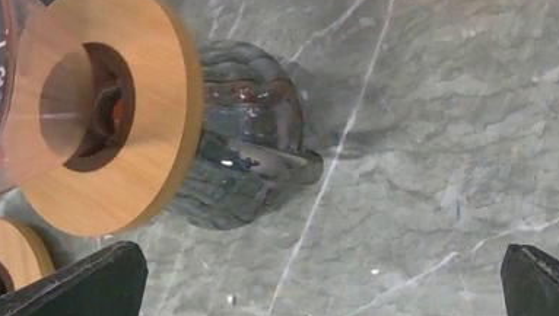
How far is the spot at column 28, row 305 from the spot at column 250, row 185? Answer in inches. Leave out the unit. 9.0
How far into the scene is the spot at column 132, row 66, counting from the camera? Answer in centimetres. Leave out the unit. 29.2
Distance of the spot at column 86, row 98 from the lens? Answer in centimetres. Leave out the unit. 29.1
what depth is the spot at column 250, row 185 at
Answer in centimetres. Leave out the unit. 33.2
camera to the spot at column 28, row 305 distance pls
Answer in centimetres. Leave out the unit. 10.6
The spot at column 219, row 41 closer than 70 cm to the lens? yes
